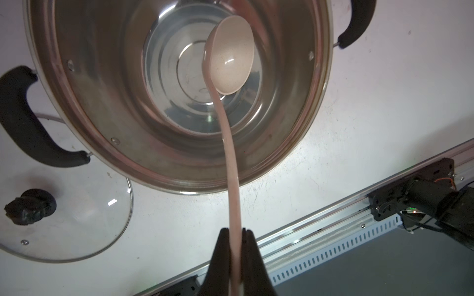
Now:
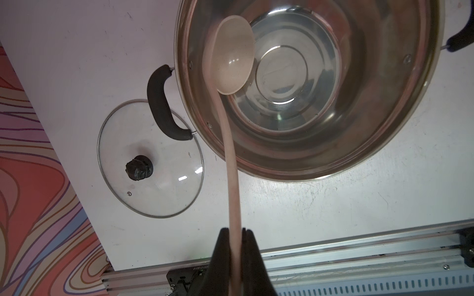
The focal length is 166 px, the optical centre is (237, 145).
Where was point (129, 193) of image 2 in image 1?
[24, 242]
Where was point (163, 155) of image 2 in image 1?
[71, 182]
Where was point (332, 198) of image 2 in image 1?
[272, 190]
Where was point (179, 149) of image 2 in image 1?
[93, 170]
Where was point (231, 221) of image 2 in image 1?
on the gripper
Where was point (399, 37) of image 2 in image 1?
[303, 34]
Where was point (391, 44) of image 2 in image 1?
[298, 40]
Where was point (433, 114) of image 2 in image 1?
[340, 102]
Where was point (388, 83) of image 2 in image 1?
[300, 77]
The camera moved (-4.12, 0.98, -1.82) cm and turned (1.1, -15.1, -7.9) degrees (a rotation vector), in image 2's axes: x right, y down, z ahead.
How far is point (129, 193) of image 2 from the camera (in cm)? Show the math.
Match in image 1: (24, 242)
Lens distortion: small, but non-square pixels can throw off triangulation
Estimated depth ≈ 37.9 cm
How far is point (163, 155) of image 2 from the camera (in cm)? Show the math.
Match in image 1: (71, 182)
Lens distortion: small
With the camera's turn undone = (71, 182) rotated by (-1.1, 15.1, 7.9) degrees = (138, 162)
Parallax in x = 138 - 163 = -25 px
Pixels from centre = 138 - 237 = -99 px
Depth = (focal length * move right - pixels from centre * move ahead) / parallax = (166 * (-4.12) - (-99) * (-1.82)) / (-25) = (-683.92 - 180.18) / (-25) = -864.1 / (-25) = 34.6 cm
